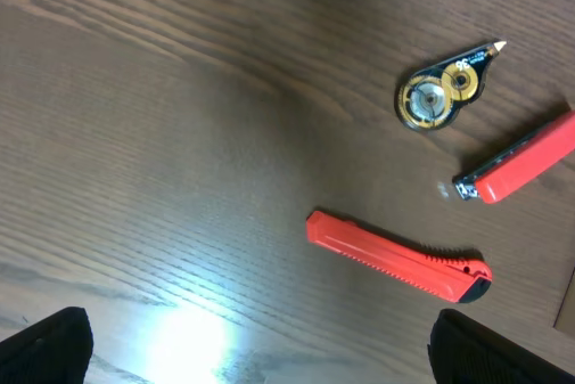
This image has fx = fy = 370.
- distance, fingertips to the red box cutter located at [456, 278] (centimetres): 24
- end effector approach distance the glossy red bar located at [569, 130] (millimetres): 186
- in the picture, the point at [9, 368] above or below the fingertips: below
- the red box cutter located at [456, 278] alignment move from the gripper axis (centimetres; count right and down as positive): [15, 11]
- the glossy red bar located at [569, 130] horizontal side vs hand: right
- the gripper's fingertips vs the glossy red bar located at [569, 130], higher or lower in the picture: lower
